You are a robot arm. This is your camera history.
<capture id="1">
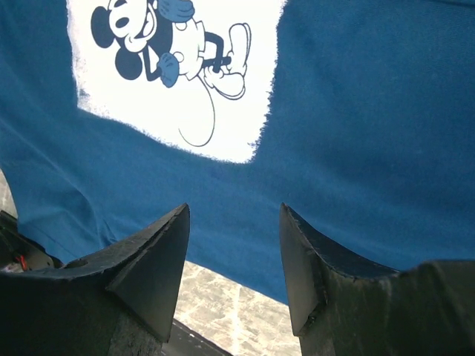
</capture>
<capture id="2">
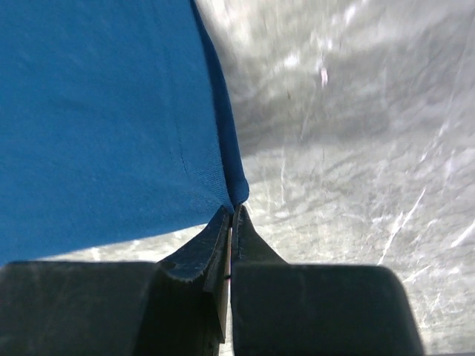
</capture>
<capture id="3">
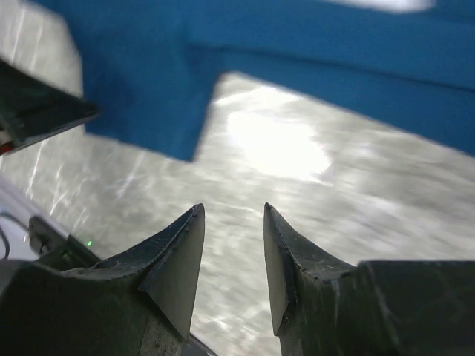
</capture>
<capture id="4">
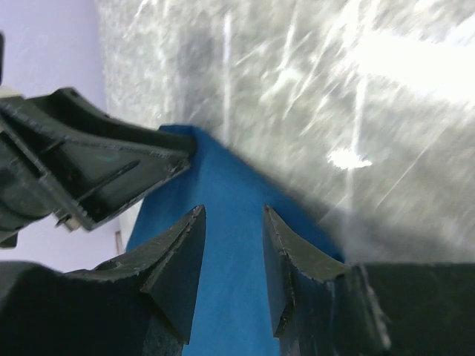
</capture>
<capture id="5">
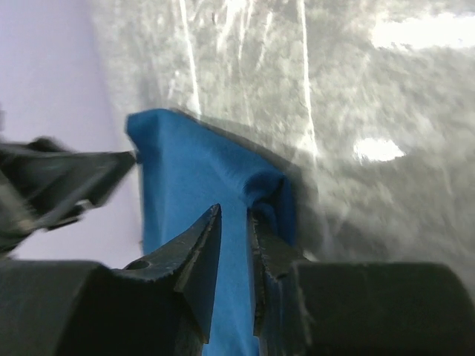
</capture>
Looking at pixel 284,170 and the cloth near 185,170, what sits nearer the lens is pixel 284,170.
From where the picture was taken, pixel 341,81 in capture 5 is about 9.5 centimetres away.
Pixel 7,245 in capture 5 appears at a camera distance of 28.3 centimetres.
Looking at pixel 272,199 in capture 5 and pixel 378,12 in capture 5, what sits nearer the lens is pixel 378,12 in capture 5.
